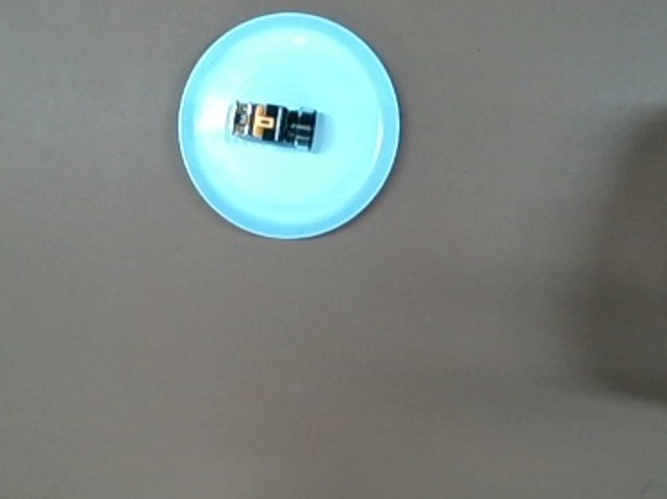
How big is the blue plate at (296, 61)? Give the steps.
True span ~ 18.5 cm
Opposite edges: (288, 13), (288, 237)
Span in the image = 237 - 13 = 224 px
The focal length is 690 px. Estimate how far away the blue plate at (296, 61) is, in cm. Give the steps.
Distance = focal length * true span / span in the image = 690 * 18.5 / 224 = 57.0 cm
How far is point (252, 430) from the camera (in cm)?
63.8
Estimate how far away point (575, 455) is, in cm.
62.8
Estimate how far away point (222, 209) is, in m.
0.594
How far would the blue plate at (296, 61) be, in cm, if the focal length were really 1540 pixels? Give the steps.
Distance = focal length * true span / span in the image = 1540 * 18.5 / 224 = 127.2 cm
